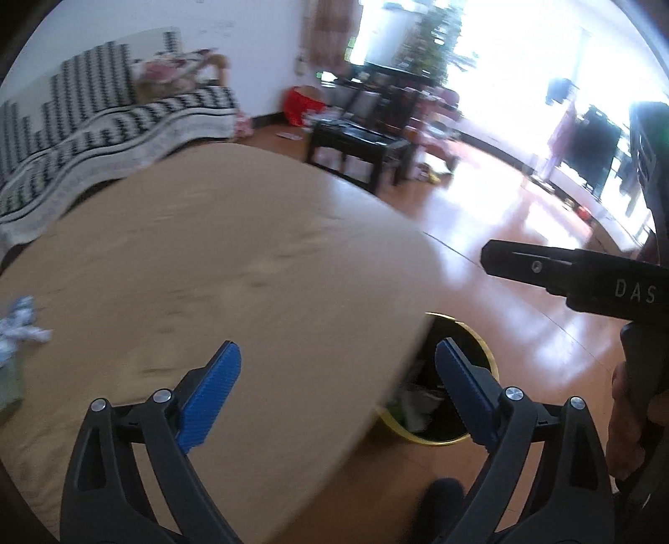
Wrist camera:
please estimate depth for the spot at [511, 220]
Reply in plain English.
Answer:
It's about 1.35 metres away.
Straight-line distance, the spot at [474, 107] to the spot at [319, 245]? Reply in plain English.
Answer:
Roughly 3.22 metres.
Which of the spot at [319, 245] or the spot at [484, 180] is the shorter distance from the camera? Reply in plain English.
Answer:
The spot at [319, 245] is closer to the camera.
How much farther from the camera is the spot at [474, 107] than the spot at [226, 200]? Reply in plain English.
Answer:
Just about 1.95 metres.
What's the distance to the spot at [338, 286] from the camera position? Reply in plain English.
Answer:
About 0.23 metres.
